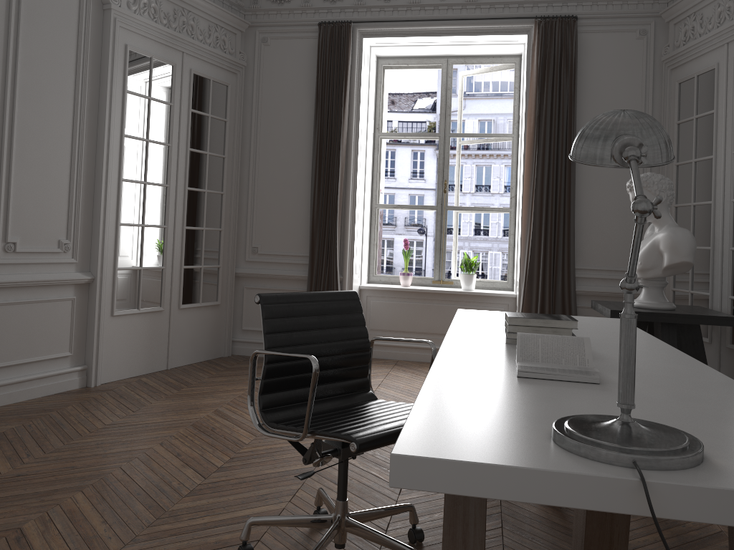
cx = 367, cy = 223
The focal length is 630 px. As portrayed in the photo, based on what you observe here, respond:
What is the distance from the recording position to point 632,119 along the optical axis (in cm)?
137

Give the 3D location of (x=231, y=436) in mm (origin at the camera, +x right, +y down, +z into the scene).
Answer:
(-758, 1189, 3536)

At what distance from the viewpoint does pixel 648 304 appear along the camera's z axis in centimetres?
417

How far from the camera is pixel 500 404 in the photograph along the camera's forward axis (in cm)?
150

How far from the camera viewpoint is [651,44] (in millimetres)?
5393

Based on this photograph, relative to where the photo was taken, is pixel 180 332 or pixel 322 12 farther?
pixel 322 12

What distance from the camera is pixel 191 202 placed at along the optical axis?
17.8ft

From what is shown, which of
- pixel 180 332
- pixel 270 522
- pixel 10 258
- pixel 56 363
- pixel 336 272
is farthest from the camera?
pixel 336 272

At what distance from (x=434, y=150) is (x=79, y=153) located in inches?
224

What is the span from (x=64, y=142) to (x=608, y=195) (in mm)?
4293

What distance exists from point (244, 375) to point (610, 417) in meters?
4.16

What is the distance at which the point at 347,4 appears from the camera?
5.88m

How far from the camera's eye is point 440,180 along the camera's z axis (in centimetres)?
635

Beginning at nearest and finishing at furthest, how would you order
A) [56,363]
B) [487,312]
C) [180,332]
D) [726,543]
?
[726,543], [487,312], [56,363], [180,332]

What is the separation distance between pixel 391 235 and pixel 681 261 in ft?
18.2

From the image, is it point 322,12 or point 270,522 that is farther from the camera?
point 322,12

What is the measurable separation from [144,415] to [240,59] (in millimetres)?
3399

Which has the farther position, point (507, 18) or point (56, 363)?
point (507, 18)

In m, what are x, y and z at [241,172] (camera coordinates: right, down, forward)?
(-1.20, -0.49, 6.05)

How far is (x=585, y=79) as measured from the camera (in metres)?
5.49

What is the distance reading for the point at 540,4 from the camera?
5549 mm

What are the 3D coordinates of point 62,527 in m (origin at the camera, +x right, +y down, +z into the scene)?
(-1.14, 1.14, 2.38)

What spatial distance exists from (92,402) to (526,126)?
13.2ft
